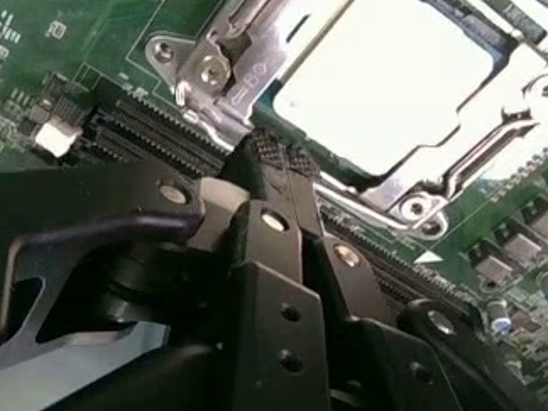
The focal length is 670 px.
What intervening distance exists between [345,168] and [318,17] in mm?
46

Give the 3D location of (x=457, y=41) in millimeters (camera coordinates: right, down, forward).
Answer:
(43, -38, 161)

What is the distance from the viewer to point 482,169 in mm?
185

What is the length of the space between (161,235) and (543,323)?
0.17 m

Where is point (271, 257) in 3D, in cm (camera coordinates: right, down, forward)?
(-0.1, 0.8, 10.8)

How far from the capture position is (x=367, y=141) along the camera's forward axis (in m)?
0.18

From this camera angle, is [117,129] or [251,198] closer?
[251,198]

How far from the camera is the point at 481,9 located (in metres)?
0.16

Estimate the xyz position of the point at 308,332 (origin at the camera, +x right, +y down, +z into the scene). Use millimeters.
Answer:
(5, 17, 91)

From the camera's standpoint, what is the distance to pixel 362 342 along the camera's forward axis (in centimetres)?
9.9

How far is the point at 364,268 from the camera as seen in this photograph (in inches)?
4.95

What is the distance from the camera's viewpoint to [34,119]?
0.18 m

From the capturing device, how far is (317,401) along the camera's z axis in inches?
3.07

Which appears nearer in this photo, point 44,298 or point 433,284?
point 44,298

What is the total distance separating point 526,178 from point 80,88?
0.12 meters

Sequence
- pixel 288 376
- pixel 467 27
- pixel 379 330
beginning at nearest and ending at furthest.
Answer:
pixel 288 376 → pixel 379 330 → pixel 467 27

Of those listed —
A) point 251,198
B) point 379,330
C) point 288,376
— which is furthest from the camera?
point 251,198

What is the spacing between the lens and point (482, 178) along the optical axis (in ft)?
0.63

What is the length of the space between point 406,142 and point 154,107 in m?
0.07

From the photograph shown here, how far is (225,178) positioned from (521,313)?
0.12m

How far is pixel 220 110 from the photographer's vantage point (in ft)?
0.58

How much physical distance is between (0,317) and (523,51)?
0.14 m

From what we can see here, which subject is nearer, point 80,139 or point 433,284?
point 80,139
